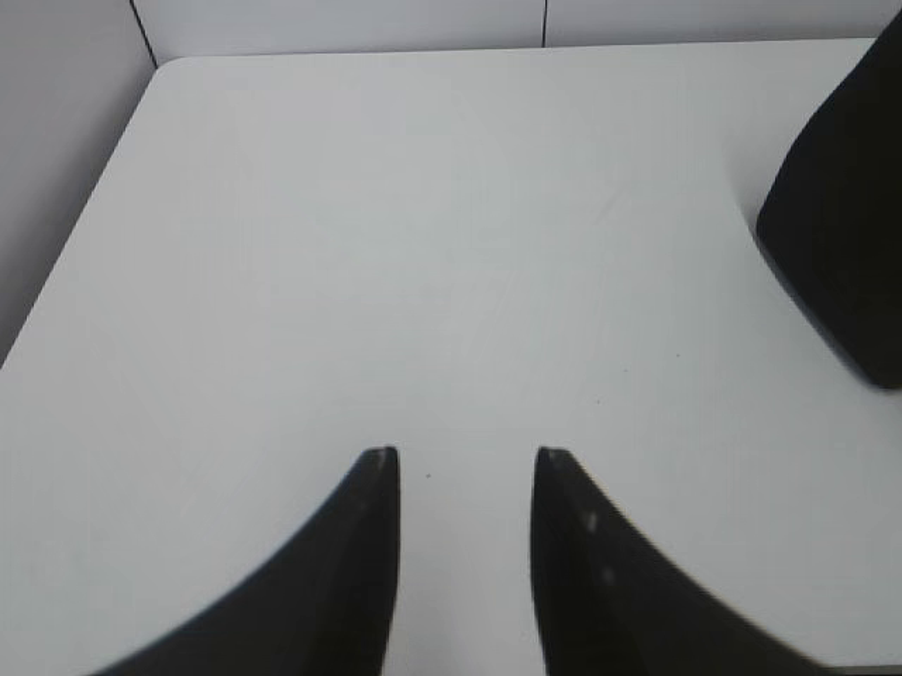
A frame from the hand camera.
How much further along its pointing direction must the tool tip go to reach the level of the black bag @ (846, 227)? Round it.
Roughly 33 centimetres.

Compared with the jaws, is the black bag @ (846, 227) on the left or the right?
Right.

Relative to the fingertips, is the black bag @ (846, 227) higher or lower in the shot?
Higher.

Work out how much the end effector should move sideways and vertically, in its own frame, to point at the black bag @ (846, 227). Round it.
Right 24 centimetres; down 3 centimetres.

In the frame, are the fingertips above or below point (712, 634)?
Above.

